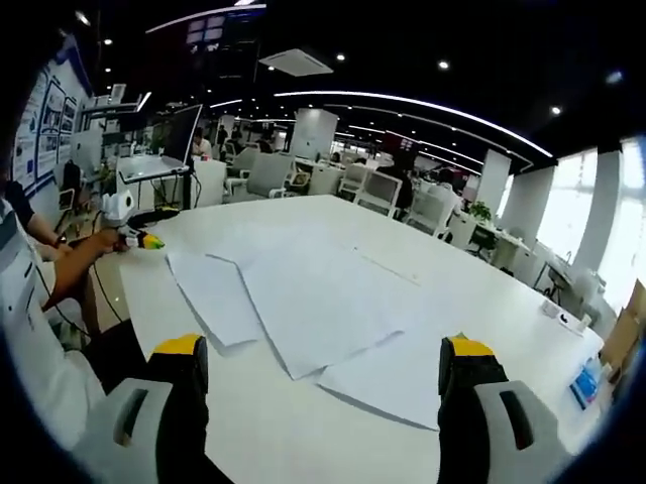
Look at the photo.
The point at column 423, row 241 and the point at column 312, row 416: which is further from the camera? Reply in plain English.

It's the point at column 423, row 241.

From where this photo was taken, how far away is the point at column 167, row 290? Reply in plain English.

Roughly 29.9 cm.

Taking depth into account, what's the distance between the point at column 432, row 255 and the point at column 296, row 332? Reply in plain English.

approx 65.4 cm

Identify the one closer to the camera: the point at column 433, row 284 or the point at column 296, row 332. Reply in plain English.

That would be the point at column 296, row 332.

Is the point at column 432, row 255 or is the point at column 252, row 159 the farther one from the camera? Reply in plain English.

The point at column 252, row 159 is farther.

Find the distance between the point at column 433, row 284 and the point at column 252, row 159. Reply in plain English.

Around 293.9 cm, point to point.

